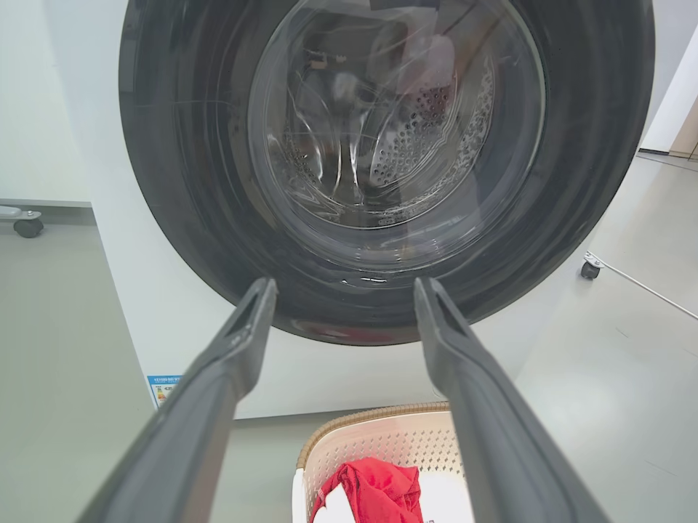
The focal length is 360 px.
| basket position in the image | x=386, y=444 |
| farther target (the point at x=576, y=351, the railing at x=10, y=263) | railing not found |
| sensor-to-point at x=587, y=391 distance | 76.9 cm |
| the point at x=526, y=293 observed depth | 45.6 cm |
